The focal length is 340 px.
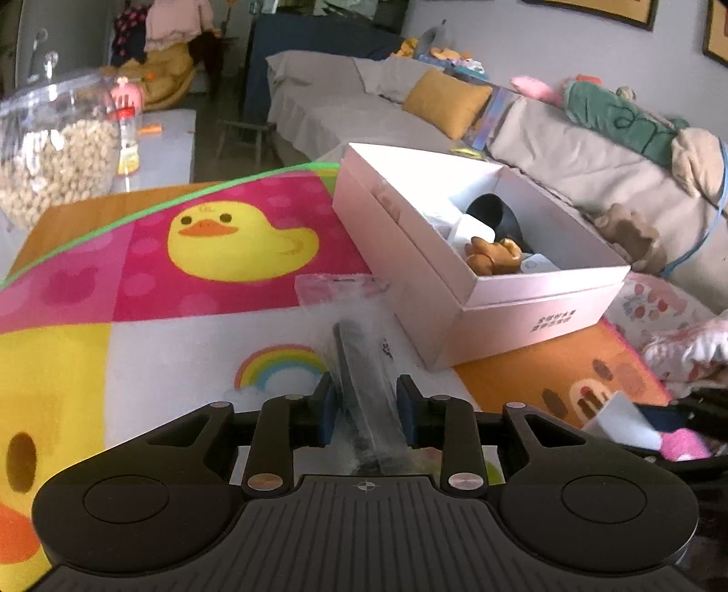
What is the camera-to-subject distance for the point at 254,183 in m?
0.333

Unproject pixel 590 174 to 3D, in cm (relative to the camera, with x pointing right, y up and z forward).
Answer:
(67.7, 37.9, 81.1)

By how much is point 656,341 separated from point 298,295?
1.416 feet

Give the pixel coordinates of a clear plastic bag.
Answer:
(360,364)

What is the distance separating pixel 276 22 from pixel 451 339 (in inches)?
85.77

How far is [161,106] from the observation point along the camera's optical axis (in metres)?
1.342

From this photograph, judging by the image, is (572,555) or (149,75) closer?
(572,555)

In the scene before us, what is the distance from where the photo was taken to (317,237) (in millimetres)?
278

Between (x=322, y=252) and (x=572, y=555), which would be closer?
(x=572, y=555)

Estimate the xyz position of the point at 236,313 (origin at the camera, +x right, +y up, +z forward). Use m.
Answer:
(-0.077, -0.008, 0.195)

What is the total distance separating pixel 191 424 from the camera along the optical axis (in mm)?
79

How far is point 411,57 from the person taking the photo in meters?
1.680

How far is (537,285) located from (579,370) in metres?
0.103

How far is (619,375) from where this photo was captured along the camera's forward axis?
0.227 meters

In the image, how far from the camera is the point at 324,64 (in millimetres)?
1618

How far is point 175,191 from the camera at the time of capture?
0.310 meters

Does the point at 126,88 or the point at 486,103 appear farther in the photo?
the point at 486,103

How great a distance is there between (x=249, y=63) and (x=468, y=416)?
2224mm
